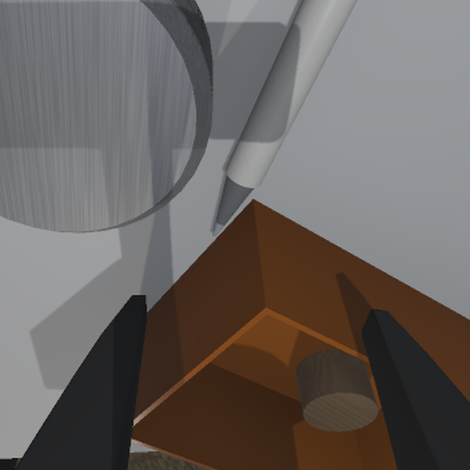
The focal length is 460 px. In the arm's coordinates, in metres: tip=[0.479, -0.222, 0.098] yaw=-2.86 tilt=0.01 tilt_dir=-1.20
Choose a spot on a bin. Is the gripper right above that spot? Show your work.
Bin: at (259, 370)
Where the gripper would land: (245, 211)
Offset right in the picture ≈ 0.017 m
Offset up in the picture ≈ -0.097 m
Picture right, in the arm's axes = (cos(yaw), sin(yaw)) = (cos(-2.86), sin(-2.86)) = (-0.961, -0.278)
Picture up, in the arm's axes = (-sin(yaw), cos(yaw)) = (0.278, -0.961)
Move = offset right × picture right + offset up × picture up = 0.017 × (-0.961, -0.278) + (-0.097) × (0.278, -0.961) = (-0.043, 0.088) m
Goal = tip + move = (0.479, -0.222) + (-0.043, 0.088) = (0.436, -0.134) m
Distance to move = √((-0.043)² + 0.088²) = 0.098 m
Lined up (within 0.02 m)? 0.098 ≥ 0.02, so no
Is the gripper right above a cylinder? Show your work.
Cylinder: at (335, 391)
Where the gripper would land: (245, 211)
Offset right in the picture ≈ 0.045 m
Offset up in the picture ≈ -0.078 m
Picture right, in the arm's axes = (cos(yaw), sin(yaw)) = (cos(-2.86), sin(-2.86)) = (-0.961, -0.278)
Picture up, in the arm's axes = (-sin(yaw), cos(yaw)) = (0.278, -0.961)
Move = offset right × picture right + offset up × picture up = 0.045 × (-0.961, -0.278) + (-0.078) × (0.278, -0.961) = (-0.065, 0.062) m
Goal = tip + move = (0.479, -0.222) + (-0.065, 0.062) = (0.414, -0.160) m
Distance to move = √((-0.065)² + 0.062²) = 0.090 m
Lined up (within 0.02 m)? 0.090 ≥ 0.02, so no
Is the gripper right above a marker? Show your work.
Marker: at (318, 23)
Where the gripper would land: (245, 211)
Offset right in the picture ≈ 0.010 m
Offset up in the picture ≈ 0.074 m
Picture right, in the arm's axes = (cos(yaw), sin(yaw)) = (cos(-2.86), sin(-2.86)) = (-0.961, -0.278)
Picture up, in the arm's axes = (-sin(yaw), cos(yaw)) = (0.278, -0.961)
Move = offset right × picture right + offset up × picture up = 0.010 × (-0.961, -0.278) + 0.074 × (0.278, -0.961) = (0.011, -0.074) m
Goal = tip + move = (0.479, -0.222) + (0.011, -0.074) = (0.490, -0.296) m
Distance to move = √(0.011² + (-0.074)²) = 0.075 m
Lined up (within 0.02 m)? 0.075 ≥ 0.02, so no
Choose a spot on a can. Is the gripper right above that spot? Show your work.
Can: at (51, 70)
Where the gripper would land: (245, 211)
Offset right in the picture ≈ -0.056 m
Offset up in the picture ≈ 0.067 m
Picture right, in the arm's axes = (cos(yaw), sin(yaw)) = (cos(-2.86), sin(-2.86)) = (-0.961, -0.278)
Picture up, in the arm's axes = (-sin(yaw), cos(yaw)) = (0.278, -0.961)
Move = offset right × picture right + offset up × picture up = -0.056 × (-0.961, -0.278) + 0.067 × (0.278, -0.961) = (0.072, -0.049) m
Goal = tip + move = (0.479, -0.222) + (0.072, -0.049) = (0.551, -0.271) m
Distance to move = √(0.072² + (-0.049)²) = 0.087 m
Lined up (within 0.02 m)? 0.087 ≥ 0.02, so no
